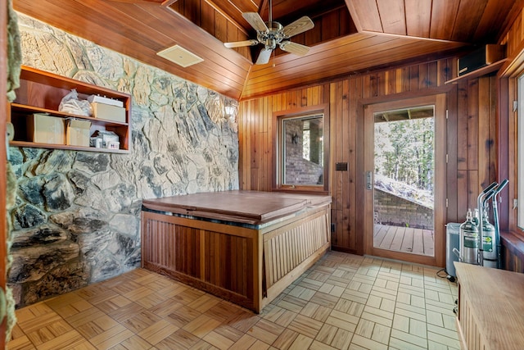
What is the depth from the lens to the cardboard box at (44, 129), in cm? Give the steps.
Edges: (27, 129), (65, 128)
Physical span parallel to the image plane ~ 33.2 cm
Apparent span = sqrt((65 - 27)**2 + (129 - 128)**2) = 38 px
Focal length ~ 240 px
Depth = focal length * physical span / apparent span = 240 * 33.2 / 38 = 209.7 cm
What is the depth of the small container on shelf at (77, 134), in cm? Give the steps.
Edges: (78, 119), (78, 146)
Physical span parallel to the image plane ~ 26.0 cm
Apparent span = 146 - 119 = 27 px
Depth = focal length * physical span / apparent span = 240 * 26.0 / 27 = 231.1 cm
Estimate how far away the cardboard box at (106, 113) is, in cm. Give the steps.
Edges: (91, 109), (126, 115)
Physical span parallel to the image plane ~ 37.1 cm
Apparent span = sqrt((126 - 91)**2 + (115 - 109)**2) = 36 px
Depth = focal length * physical span / apparent span = 240 * 37.1 / 36 = 247.3 cm
